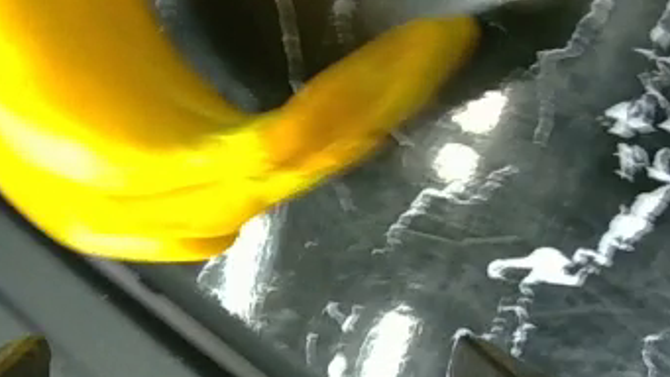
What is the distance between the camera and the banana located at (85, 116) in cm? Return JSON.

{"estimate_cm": 16.8}

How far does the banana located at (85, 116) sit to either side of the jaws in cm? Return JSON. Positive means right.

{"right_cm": -3.6}

